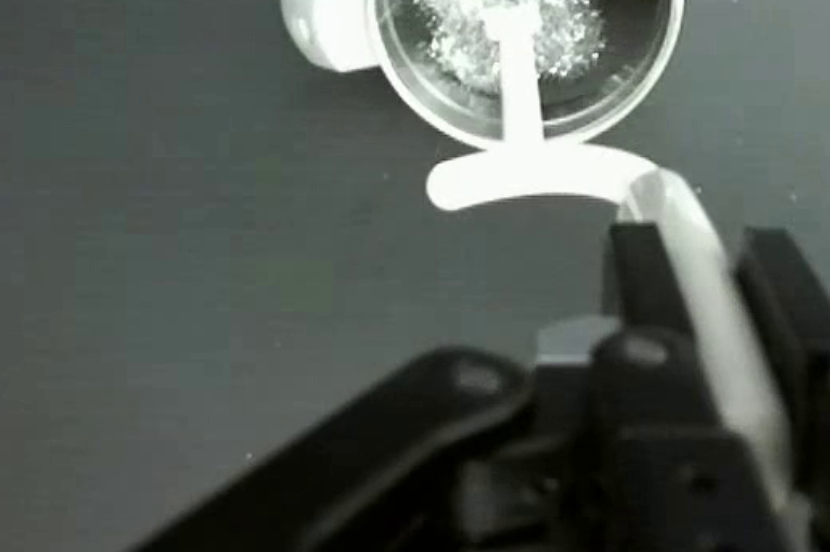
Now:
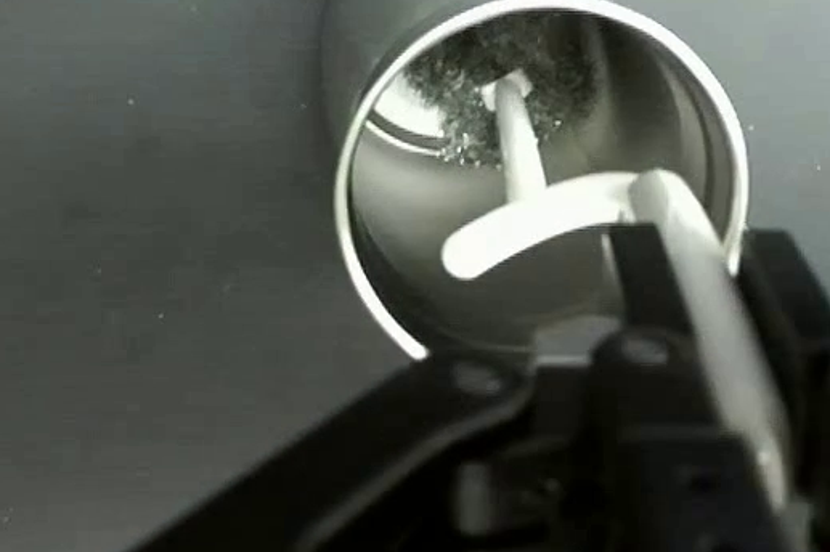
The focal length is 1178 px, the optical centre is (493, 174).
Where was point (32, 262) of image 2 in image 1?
[283, 137]
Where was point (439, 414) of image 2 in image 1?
on the gripper
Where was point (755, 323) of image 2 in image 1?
on the gripper
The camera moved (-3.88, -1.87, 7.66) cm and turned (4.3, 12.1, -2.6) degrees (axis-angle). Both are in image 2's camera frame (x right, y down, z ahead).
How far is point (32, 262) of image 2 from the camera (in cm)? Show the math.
Match in image 1: (283, 137)
Lens distortion: small
With the camera's turn undone = (283, 137) rotated by (-4.3, -12.1, 2.6) degrees = (12, 210)
Disparity in y = 210 - 262 = -52 px
Pixels from centre = 210 - 174 = 36 px
Depth = (focal length * move down - pixels from centre * move ahead) / disparity = (1178 * (-1.87) - 36 * 7.66) / (-52) = (-2202.86 - 275.76) / (-52) = -2478.62 / (-52) = 47.7 cm
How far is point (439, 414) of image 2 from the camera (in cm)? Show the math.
Match in image 1: it moves with the camera, so can't triangulate
Depth ≈ 11.3 cm
